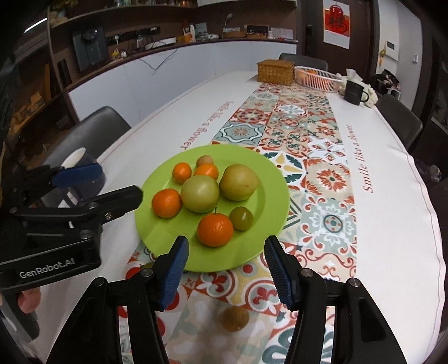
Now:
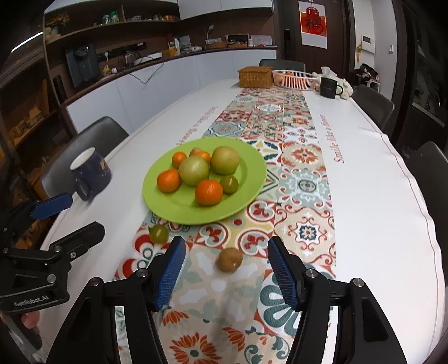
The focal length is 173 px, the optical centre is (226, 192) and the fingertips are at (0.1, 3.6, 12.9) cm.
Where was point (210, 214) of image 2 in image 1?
[215, 260]
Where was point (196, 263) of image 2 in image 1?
[194, 314]
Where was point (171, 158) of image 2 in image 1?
[172, 169]
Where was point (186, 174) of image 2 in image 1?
[189, 197]
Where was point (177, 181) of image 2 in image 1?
[177, 205]
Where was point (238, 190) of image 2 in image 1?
[252, 226]
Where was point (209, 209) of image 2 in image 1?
[214, 251]
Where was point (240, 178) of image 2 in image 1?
[255, 208]
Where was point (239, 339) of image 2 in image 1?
out of view
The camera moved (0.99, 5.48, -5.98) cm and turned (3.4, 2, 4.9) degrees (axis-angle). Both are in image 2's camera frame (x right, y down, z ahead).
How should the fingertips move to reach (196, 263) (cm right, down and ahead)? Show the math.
Same point in image 1: (194, 314)
Lens distortion: too large to triangulate
Depth by eye ≈ 20.3 cm
Right of the camera ≈ -3.8 cm
Down from the camera ≈ 8.8 cm
From the fingertips = (right, down, depth) − fingertips = (-3.8, 8.8, 20.3) − (0.1, 3.6, 12.9) = (-3.9, 5.2, 7.4) cm
Would the fingertips close on that exact spot? no
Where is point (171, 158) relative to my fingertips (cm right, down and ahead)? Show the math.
Same point in image 1: (172, 169)
Lens distortion: small
With the camera's turn undone = (172, 169) rotated by (-3.4, -2, -4.9) degrees = (164, 184)
Shift in y = 184 − 158 = 26 px
Pixels from centre = 184 − 192 = -8 px
Depth = (focal length × move down − pixels from centre × move ahead) ÷ shift = (173 × 5.48 − (-8) × (-5.98)) ÷ 26 = (948.04 − 47.84) ÷ 26 = 900.2 ÷ 26 = 34.6 cm
Right of the camera ≈ -11.7 cm
Down from the camera ≈ -7.3 cm
From the fingertips = (right, down, depth) − fingertips = (-11.7, -7.3, 34.6) − (0.1, 3.6, 12.9) = (-11.8, -10.9, 21.7) cm
Would the fingertips close on that exact spot? no
